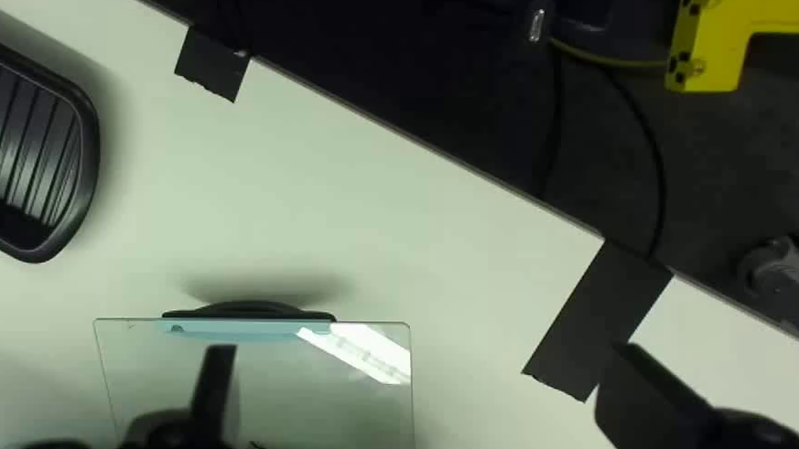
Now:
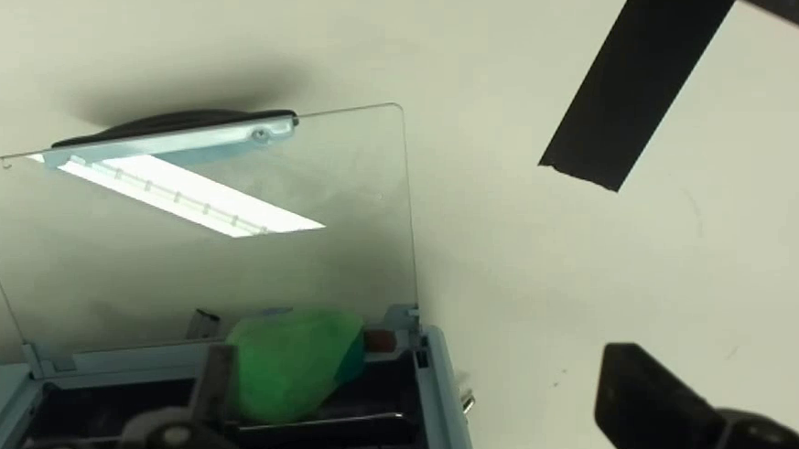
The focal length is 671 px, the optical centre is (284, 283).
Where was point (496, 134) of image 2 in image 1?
[487, 348]
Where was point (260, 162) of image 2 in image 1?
[305, 348]
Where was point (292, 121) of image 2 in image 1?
[330, 323]
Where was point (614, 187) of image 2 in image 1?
[580, 397]
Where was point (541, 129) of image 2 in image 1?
[522, 348]
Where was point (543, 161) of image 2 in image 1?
[524, 371]
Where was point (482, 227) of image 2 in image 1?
[476, 414]
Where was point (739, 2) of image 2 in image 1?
[675, 279]
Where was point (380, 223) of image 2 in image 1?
[396, 399]
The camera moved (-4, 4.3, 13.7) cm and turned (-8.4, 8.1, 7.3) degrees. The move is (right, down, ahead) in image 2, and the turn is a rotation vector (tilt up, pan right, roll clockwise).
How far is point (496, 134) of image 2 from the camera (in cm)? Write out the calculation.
Match in image 1: (487, 348)
Lens distortion: small
With the camera's turn undone = (487, 348) rotated by (8.4, -8.1, -7.3) degrees = (387, 229)
Disparity in x = 387 - 496 = -109 px
Pixels from centre = 387 - 284 = 103 px
Depth = (focal length * move right - pixels from centre * move ahead) / disparity = (671 * (-4) - 103 * 13.7) / (-109) = (-2684 - 1411.1) / (-109) = -4095.1 / (-109) = 37.6 cm
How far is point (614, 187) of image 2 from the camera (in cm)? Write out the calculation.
Match in image 1: (580, 397)
Lens distortion: small
With the camera's turn undone = (580, 397) rotated by (8.4, -8.1, -7.3) degrees = (476, 264)
Disparity in x = 476 - 614 = -138 px
Pixels from centre = 476 - 284 = 192 px
Depth = (focal length * move right - pixels from centre * move ahead) / disparity = (671 * (-4) - 192 * 13.7) / (-138) = (-2684 - 2630.4) / (-138) = -5314.4 / (-138) = 38.5 cm
